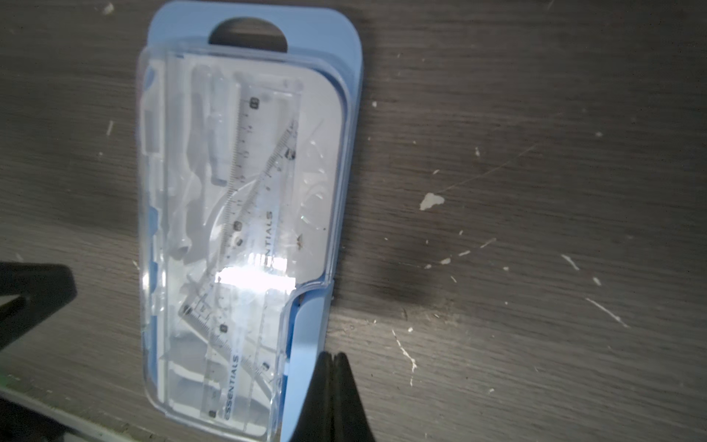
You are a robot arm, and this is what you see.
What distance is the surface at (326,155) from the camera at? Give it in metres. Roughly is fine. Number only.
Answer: 0.10
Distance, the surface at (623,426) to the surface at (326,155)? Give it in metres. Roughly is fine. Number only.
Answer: 0.18
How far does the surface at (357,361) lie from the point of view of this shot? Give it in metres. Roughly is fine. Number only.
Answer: 0.14
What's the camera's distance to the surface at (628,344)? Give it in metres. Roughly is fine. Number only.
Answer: 0.11
